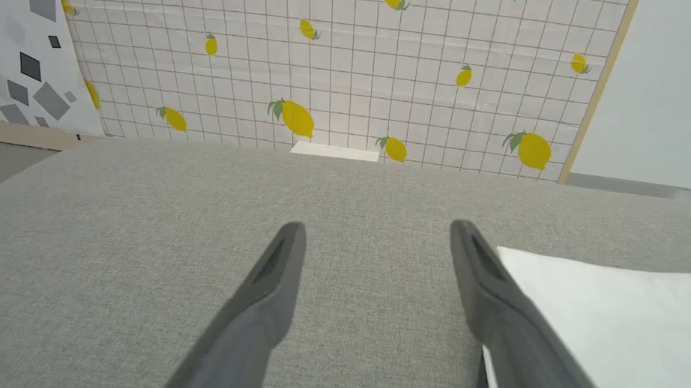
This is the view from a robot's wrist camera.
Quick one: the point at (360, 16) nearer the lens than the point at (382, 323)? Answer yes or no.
No
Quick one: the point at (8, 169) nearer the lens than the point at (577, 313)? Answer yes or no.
No
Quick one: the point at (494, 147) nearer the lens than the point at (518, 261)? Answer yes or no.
No
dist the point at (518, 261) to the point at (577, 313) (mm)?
51 mm
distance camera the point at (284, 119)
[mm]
930 mm
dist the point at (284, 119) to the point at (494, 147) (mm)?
512 mm
